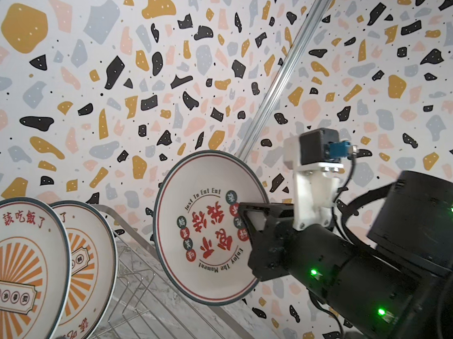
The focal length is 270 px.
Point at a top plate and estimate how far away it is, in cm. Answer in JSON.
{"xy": [200, 234], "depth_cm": 40.1}
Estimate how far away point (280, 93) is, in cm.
85.5
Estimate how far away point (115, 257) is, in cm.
31.0
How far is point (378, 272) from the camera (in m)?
0.214
